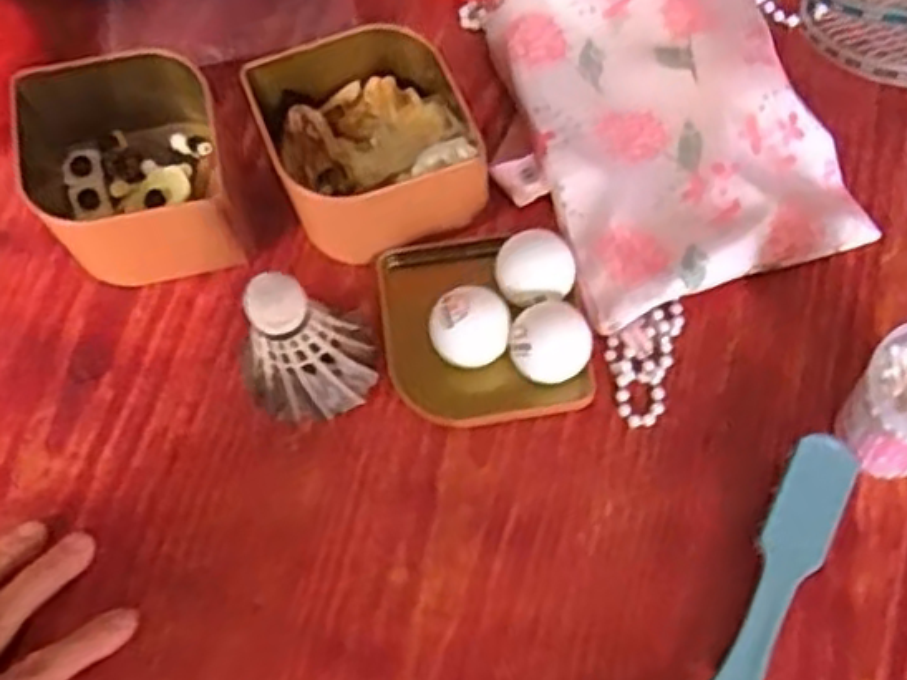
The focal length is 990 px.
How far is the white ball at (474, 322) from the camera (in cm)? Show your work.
Edges: (469, 285), (469, 370)
Physical size ≈ 4.2 cm
Size in the image = 370 - 285 = 85 px
Distance from the camera = focal length · physical size / size in the image = 990 · 4.2 / 85 = 48.9 cm
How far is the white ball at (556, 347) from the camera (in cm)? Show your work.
Edges: (550, 299), (550, 385)
Physical size ≈ 4.3 cm
Size in the image = 385 - 299 = 86 px
Distance from the camera = focal length · physical size / size in the image = 990 · 4.3 / 86 = 49.5 cm
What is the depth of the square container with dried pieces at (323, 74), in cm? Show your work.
Edges: (332, 35), (412, 243)
Physical size ≈ 11.7 cm
Size in the image = √((412 - 332)² + (243 - 35)²) = 223 px
Distance from the camera = focal length · physical size / size in the image = 990 · 11.7 / 223 = 51.9 cm
